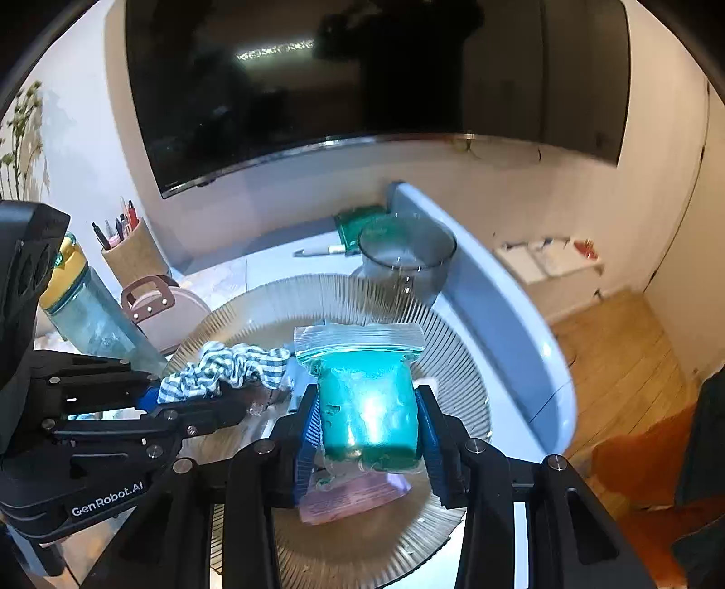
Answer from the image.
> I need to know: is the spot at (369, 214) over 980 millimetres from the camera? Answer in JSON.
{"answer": false}
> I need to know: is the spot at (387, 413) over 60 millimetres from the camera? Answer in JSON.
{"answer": true}
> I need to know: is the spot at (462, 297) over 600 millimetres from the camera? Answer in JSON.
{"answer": false}
